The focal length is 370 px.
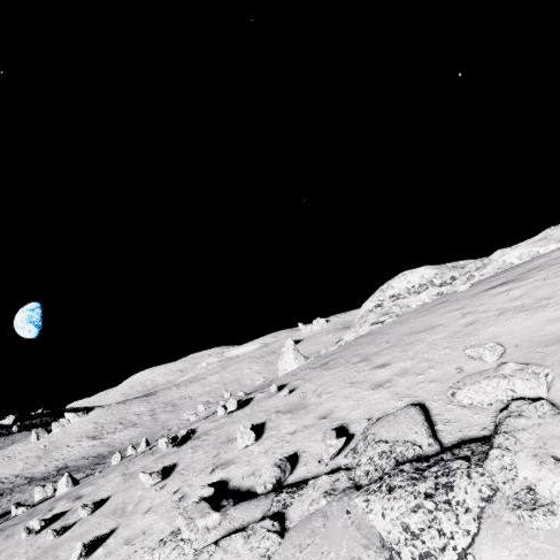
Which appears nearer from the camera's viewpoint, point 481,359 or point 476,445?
point 476,445

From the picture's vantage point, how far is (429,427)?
527 cm

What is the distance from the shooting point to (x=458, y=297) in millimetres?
12358

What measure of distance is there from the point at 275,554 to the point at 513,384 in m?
3.80

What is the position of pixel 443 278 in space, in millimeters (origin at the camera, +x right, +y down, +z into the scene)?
(7661, 46, 17195)

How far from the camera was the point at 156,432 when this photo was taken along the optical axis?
5288 cm

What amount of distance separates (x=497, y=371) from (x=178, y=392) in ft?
260

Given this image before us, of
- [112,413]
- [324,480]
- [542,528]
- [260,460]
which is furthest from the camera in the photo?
[112,413]

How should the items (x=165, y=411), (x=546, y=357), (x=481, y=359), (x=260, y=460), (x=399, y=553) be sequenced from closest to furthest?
1. (x=399, y=553)
2. (x=546, y=357)
3. (x=481, y=359)
4. (x=260, y=460)
5. (x=165, y=411)

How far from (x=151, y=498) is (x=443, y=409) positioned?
6.29m

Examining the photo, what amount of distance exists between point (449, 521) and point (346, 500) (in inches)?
49.0

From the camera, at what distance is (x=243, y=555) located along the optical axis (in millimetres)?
4072

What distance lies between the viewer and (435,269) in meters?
17.9

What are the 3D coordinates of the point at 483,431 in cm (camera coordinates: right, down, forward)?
(273, 207, 485)

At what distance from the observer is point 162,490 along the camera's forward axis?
7.88 metres

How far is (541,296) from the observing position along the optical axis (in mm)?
8341

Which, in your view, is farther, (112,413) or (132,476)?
(112,413)

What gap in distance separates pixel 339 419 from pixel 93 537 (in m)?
5.49

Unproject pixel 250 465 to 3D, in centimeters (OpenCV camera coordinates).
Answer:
(-58, 367, 710)

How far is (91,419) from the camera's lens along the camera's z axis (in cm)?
7287

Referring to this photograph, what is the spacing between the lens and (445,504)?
11.6 feet

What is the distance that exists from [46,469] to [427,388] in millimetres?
63229

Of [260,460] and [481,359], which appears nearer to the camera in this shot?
[481,359]
